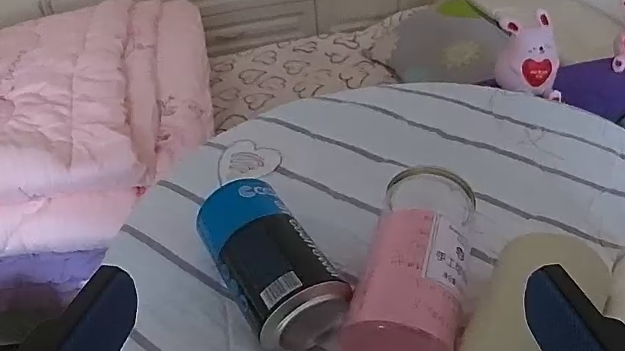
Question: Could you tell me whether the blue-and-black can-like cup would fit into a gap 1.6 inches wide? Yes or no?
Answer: No.

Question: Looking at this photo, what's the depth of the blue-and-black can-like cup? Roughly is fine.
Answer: About 10 inches.

